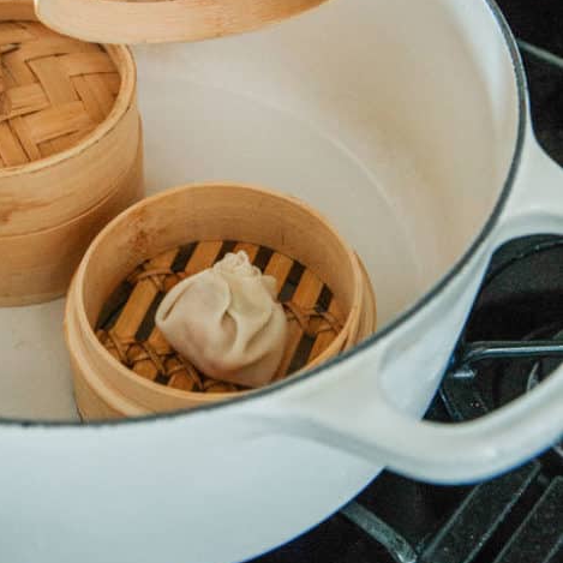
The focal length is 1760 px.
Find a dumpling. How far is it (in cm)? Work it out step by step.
Pixel: (226, 322)
Opposite edges: (183, 280), (276, 369)
Size in pixels = √((276 − 183)² + (369 − 280)²) = 129 px
True size ≈ 4.2 cm
Distance = focal length × true size ÷ size in pixels = 1760 × 4.2 ÷ 129 = 57.3 cm
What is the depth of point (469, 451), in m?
0.47
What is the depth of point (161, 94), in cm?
70.9
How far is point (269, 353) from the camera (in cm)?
57.5
